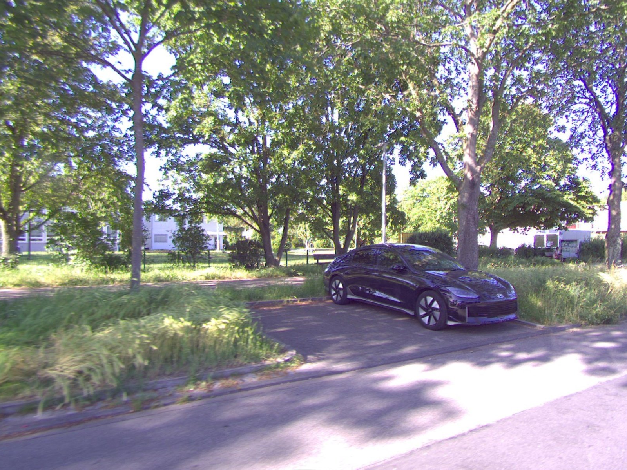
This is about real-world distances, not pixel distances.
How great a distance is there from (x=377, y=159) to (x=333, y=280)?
8170mm

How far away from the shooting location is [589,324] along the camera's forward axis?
757 cm

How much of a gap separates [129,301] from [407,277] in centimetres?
488

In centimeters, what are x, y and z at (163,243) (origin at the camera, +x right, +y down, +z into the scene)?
(-2435, 127, 6244)

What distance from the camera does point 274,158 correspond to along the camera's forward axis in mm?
14672

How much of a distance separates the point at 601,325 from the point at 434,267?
3.25 m

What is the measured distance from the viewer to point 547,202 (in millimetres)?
25138

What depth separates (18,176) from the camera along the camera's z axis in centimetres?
1313

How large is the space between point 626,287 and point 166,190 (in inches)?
595

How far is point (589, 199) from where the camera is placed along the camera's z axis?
2709cm

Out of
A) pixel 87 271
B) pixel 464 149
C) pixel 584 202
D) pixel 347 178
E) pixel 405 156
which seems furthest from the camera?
pixel 584 202

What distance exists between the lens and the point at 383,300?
27.2ft

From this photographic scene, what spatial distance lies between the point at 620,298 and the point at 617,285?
1.09ft

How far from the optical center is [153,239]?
202 feet

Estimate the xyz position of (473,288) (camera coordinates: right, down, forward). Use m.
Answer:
(2.80, 0.89, 6.77)

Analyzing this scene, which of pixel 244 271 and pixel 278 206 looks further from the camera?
pixel 278 206

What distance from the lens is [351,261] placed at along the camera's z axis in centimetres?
931

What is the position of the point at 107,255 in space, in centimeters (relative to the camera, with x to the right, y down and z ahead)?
(-769, 72, 1422)

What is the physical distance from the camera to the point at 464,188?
35.4 ft

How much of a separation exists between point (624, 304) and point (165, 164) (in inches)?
711

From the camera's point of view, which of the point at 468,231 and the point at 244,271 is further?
the point at 244,271

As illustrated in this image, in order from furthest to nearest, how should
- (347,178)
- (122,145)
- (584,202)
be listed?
(584,202) > (347,178) > (122,145)

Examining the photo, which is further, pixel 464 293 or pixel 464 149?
pixel 464 149
